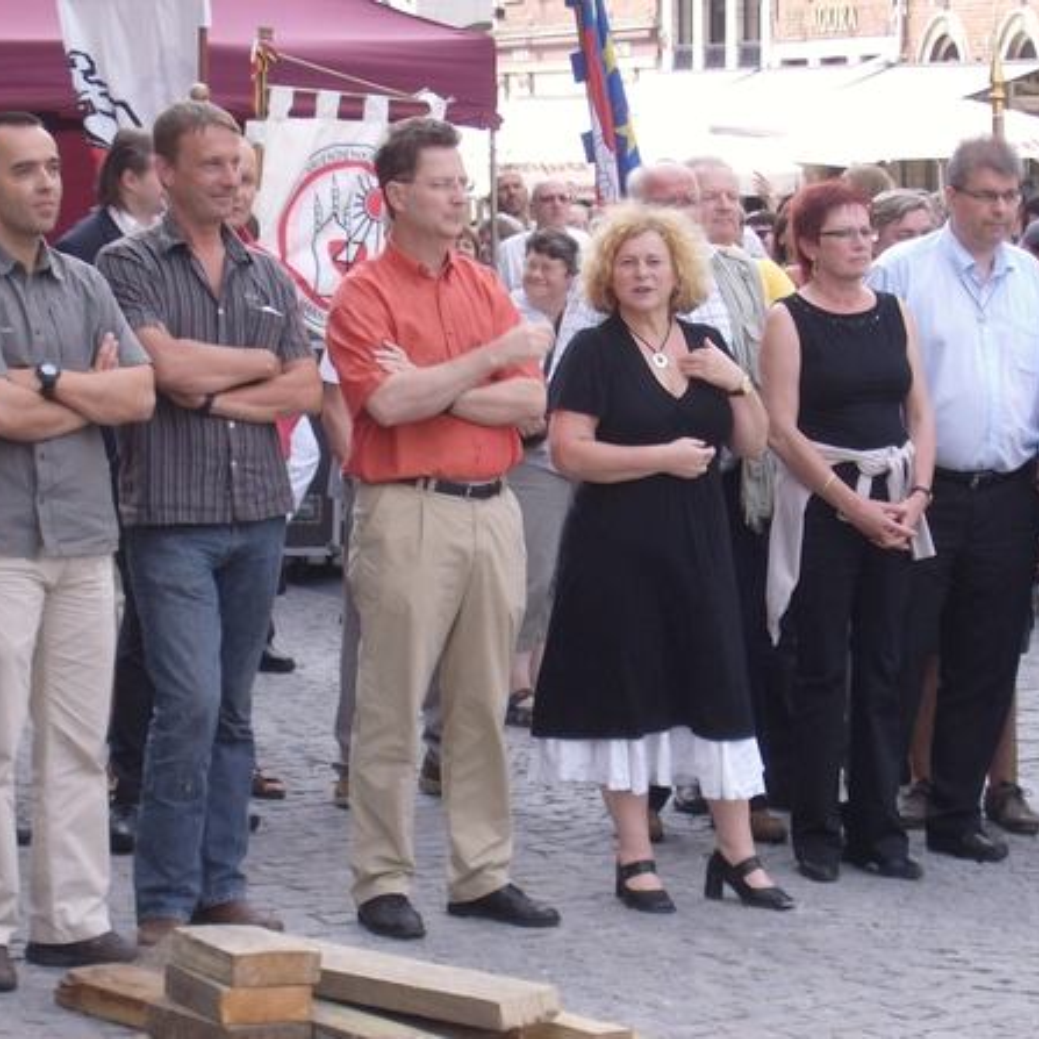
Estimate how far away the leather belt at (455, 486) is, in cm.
971.0
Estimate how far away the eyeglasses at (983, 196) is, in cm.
1098.0
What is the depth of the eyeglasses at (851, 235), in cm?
1065.0
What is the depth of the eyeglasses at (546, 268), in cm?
1445.0
